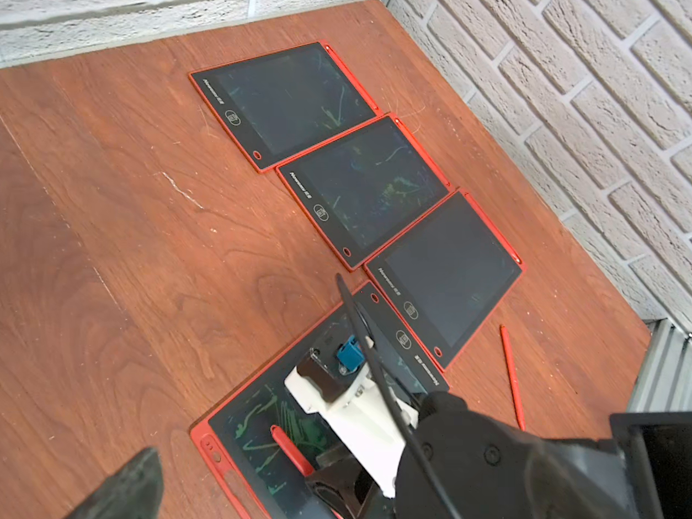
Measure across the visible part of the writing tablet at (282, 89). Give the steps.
Actual size ≈ 13.7 cm
Edges: (266, 54), (310, 147)
Apparent size = sqrt((310 - 266)^2 + (147 - 54)^2) = 103 px
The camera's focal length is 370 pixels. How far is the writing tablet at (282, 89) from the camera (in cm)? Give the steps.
Distance = focal length * actual size / apparent size = 370 * 13.7 / 103 = 49.2 cm
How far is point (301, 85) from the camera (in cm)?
48.8
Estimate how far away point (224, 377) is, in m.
0.318
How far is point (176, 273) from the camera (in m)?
0.336
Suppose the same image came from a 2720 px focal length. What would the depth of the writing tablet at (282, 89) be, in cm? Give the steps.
Distance = focal length * actual size / apparent size = 2720 * 13.7 / 103 = 361.8 cm
